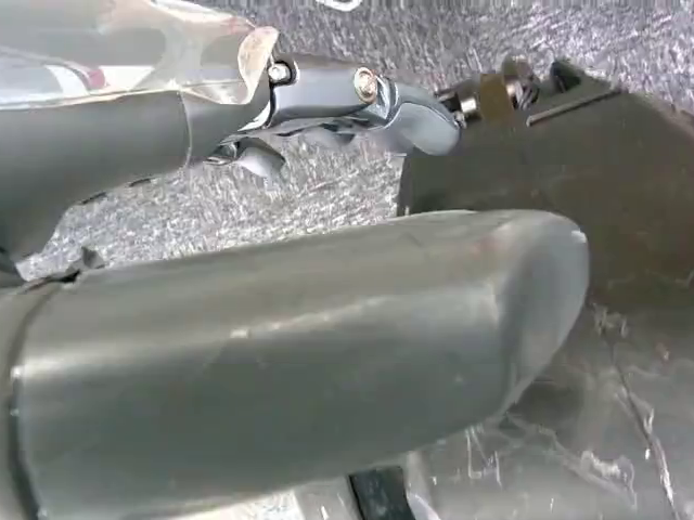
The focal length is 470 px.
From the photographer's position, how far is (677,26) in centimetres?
55.3

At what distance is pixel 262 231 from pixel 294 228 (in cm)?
5.6

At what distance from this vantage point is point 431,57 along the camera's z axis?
645mm

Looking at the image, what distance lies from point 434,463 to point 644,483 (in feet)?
0.126

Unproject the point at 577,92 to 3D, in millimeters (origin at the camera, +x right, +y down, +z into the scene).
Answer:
(93, -68, 187)

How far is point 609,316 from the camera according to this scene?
0.100 metres

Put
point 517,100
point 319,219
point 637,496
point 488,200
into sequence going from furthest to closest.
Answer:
point 319,219, point 517,100, point 488,200, point 637,496

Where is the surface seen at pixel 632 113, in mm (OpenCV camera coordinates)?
(95, -49, 155)

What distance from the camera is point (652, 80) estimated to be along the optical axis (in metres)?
0.567

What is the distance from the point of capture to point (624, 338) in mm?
96

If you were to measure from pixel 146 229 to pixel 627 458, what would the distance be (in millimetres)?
850

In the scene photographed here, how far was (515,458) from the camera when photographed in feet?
0.305

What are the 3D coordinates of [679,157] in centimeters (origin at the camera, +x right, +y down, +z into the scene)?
(8.9, -2.8, 12.5)

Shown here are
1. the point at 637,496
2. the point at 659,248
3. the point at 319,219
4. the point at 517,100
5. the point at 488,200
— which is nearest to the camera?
the point at 637,496

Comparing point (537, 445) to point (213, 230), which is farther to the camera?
point (213, 230)

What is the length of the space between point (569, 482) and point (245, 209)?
0.726m

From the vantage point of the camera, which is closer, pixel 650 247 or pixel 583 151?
pixel 650 247

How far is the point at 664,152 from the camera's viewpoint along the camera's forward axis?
13.0 centimetres

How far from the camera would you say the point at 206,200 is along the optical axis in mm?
786

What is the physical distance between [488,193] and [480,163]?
0.022m

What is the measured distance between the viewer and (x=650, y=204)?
0.382 ft

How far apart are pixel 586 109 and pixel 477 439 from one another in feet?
0.439
